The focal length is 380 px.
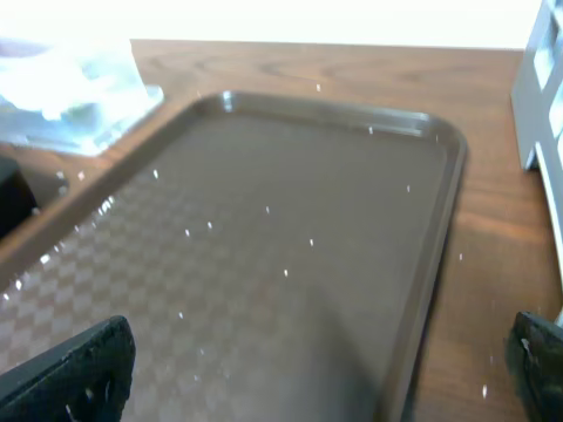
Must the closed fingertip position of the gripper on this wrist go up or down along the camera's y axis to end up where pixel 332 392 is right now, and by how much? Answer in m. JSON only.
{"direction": "down", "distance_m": 0.062}

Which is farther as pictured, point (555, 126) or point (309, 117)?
point (309, 117)

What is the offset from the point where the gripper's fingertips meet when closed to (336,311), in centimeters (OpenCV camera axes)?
(2.6, 2.8, 14.0)

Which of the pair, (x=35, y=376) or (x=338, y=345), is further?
(x=338, y=345)

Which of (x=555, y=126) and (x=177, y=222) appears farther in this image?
(x=177, y=222)

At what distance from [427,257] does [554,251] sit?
0.277 feet

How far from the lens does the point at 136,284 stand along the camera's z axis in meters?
0.277

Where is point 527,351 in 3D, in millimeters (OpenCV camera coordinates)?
(57, 32, 83)

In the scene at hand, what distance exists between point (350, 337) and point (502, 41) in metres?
0.454

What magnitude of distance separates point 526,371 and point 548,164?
0.218m

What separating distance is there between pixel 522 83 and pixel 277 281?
308 mm

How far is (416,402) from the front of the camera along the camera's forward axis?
18.9 centimetres

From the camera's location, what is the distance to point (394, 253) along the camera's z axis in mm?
259

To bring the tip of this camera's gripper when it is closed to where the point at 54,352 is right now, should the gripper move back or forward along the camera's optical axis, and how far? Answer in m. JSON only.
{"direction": "back", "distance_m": 0.018}

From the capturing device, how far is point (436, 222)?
273 millimetres

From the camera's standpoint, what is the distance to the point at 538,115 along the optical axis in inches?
11.10

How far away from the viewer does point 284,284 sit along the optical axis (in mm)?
256

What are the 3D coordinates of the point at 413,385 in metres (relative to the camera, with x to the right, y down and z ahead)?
(0.070, 0.092, 0.196)

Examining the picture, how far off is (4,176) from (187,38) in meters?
0.452

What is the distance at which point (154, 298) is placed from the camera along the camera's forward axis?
265mm

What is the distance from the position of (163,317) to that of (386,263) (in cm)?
15.1

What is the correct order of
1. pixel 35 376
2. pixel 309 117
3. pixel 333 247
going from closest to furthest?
pixel 35 376 < pixel 333 247 < pixel 309 117

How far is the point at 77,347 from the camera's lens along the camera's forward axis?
0.260 feet

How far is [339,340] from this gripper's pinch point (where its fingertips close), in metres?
0.135

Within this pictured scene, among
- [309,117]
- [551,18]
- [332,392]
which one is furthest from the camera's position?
[309,117]

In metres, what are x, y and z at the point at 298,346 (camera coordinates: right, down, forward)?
(0.010, 0.079, 0.222)

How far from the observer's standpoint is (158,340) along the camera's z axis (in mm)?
241
